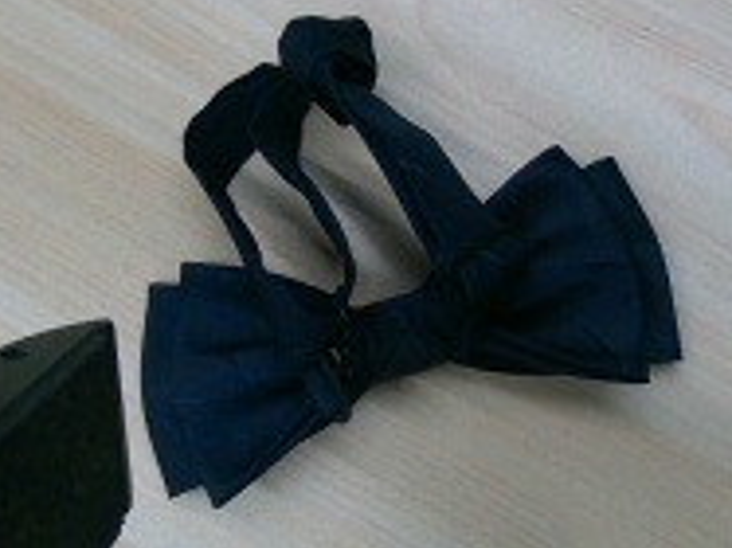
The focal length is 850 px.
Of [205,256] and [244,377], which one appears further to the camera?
[205,256]

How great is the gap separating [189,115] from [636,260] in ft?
0.366

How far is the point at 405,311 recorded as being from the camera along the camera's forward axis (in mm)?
177

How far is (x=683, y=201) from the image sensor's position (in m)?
0.191

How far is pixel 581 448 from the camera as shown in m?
0.185

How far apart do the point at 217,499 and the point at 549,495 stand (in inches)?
2.82

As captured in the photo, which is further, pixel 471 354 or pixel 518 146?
pixel 518 146

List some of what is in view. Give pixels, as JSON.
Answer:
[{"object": "black bow tie", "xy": [416, 311]}]

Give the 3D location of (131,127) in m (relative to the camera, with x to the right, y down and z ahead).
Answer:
(-0.057, -0.036, 0.215)

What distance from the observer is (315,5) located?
0.213 metres

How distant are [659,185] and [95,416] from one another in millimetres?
147

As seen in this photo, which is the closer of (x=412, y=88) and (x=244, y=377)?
(x=244, y=377)

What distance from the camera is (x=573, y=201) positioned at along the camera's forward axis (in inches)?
7.12

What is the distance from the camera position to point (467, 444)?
0.188 metres

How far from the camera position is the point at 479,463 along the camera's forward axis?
18.7cm

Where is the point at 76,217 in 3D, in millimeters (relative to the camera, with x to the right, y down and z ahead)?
(-69, -14, 212)

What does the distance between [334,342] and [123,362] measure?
5.8cm

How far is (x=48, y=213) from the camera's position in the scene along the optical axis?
0.214 metres
